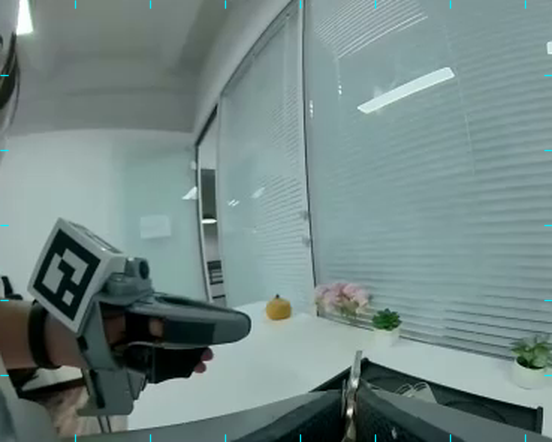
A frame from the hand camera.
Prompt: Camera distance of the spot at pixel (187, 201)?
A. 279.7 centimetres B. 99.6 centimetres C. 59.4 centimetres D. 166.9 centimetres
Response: A

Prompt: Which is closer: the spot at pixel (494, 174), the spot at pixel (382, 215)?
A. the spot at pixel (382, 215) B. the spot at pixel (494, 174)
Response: B

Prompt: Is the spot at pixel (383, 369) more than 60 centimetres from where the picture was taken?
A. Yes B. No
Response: B

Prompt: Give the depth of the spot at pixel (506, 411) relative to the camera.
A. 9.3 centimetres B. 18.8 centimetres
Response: A

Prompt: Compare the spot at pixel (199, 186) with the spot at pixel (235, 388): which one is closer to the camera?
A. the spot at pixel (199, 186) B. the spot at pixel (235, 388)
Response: B

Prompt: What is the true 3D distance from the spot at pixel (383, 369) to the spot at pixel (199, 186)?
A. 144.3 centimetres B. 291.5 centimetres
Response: B

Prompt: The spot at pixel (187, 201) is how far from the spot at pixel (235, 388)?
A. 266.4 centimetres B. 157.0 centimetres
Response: A

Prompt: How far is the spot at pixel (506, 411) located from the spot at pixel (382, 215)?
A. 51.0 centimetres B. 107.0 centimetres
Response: A

